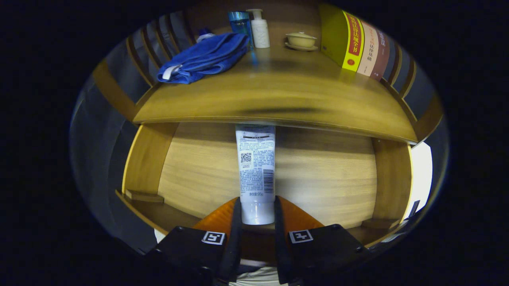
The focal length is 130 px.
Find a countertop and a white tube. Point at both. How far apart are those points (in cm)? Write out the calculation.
Countertop: at (278, 99), depth ≈ 14.4 cm
White tube: at (255, 167), depth ≈ 13.5 cm
Difference across the image ≈ 9.3 cm
Depth difference = 14.4 - 13.5 = 0.9 cm
Straight-line distance = √(difference across the image² + depth difference²) = √(9.3² + 0.9²) = 9.3 cm
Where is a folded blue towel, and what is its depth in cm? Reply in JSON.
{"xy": [204, 57], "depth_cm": 15.3}
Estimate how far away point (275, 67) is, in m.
0.18
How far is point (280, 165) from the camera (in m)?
0.21
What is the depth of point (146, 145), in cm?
20.7
